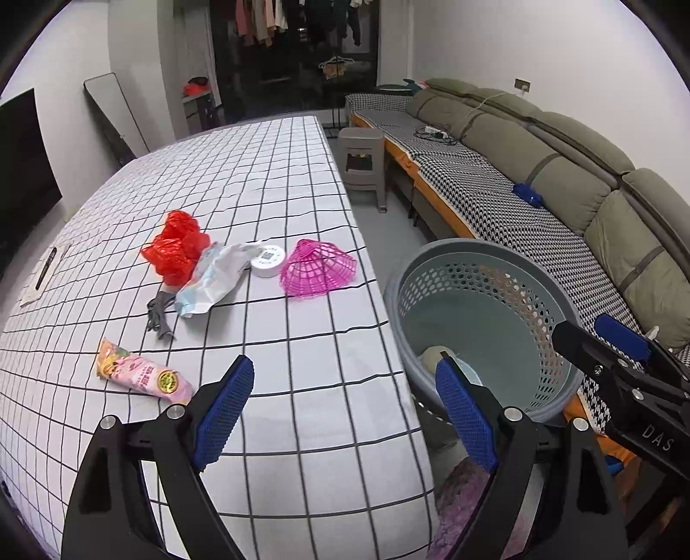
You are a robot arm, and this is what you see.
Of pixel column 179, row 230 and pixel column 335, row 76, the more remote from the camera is pixel column 335, row 76.
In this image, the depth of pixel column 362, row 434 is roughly 6.3 inches.
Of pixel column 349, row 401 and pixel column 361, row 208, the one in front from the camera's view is pixel column 349, row 401.
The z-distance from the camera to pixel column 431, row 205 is 49.2 inches.
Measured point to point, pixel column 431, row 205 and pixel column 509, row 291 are 39.5 inches apart.
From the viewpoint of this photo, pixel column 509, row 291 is 14.2 inches away.
